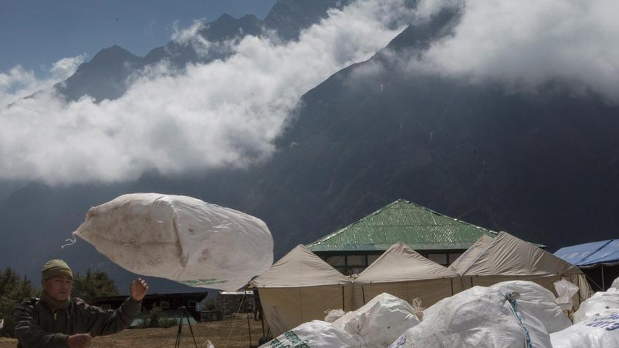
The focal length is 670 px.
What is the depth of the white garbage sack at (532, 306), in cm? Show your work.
Opposite edges: (493, 284), (571, 324)
Actual size ≈ 45.8 cm
Apparent size = √((571 − 493)² + (324 − 284)²) = 88 px
Depth = focal length × actual size ÷ apparent size = 670 × 45.8 ÷ 88 = 348.7 cm
